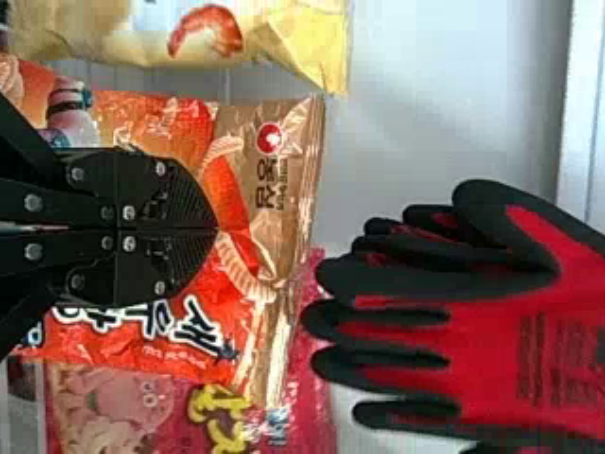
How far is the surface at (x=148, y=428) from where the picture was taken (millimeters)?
about 309 mm
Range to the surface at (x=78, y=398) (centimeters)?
about 31.5 cm
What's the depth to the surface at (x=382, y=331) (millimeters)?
about 194 mm
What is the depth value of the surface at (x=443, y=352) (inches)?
about 7.3 in
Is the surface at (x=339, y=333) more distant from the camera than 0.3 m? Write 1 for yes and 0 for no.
0
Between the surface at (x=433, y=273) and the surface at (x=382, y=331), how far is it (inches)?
about 1.5 in
